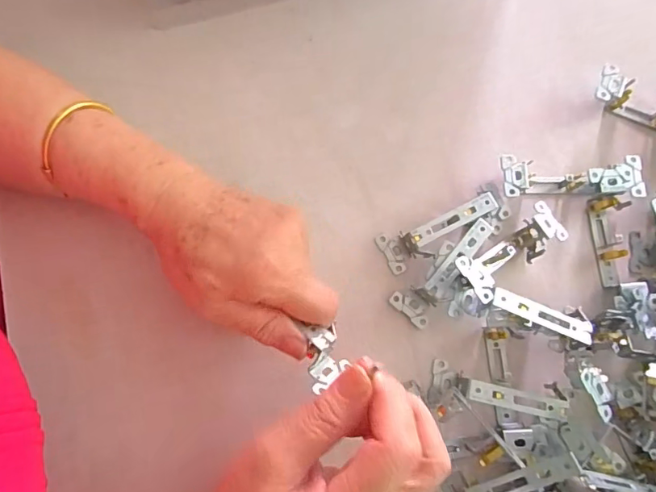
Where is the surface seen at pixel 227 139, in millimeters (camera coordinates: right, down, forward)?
(-79, -83, 352)

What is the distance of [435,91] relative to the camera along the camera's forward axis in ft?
1.276

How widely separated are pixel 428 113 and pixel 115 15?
0.281 m

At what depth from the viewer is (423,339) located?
337mm

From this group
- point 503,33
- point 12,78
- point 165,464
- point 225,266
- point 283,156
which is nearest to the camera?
point 225,266

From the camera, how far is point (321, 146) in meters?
0.364

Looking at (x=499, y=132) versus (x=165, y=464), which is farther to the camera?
(x=499, y=132)

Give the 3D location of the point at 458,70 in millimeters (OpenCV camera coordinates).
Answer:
(111, -150, 395)

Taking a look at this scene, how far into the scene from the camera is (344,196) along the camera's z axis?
14.06 inches

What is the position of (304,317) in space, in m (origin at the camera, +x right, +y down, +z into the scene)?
(-0.014, 0.042, 0.264)

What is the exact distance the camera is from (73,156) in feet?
0.886

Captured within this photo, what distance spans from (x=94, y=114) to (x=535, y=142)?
13.18 inches

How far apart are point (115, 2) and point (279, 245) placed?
0.288 m

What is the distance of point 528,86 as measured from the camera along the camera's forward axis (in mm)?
397

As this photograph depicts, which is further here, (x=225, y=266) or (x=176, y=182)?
(x=176, y=182)

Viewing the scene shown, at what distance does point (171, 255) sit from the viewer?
0.876ft

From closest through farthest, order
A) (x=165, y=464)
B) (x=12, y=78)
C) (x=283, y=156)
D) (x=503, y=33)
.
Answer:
(x=12, y=78) → (x=165, y=464) → (x=283, y=156) → (x=503, y=33)

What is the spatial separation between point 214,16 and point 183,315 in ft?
0.836

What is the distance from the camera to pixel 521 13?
41.5 cm

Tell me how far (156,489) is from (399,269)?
231 millimetres

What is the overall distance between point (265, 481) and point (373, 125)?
10.74 inches

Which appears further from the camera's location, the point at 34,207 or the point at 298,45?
the point at 298,45

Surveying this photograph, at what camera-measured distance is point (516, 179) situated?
34.9 centimetres
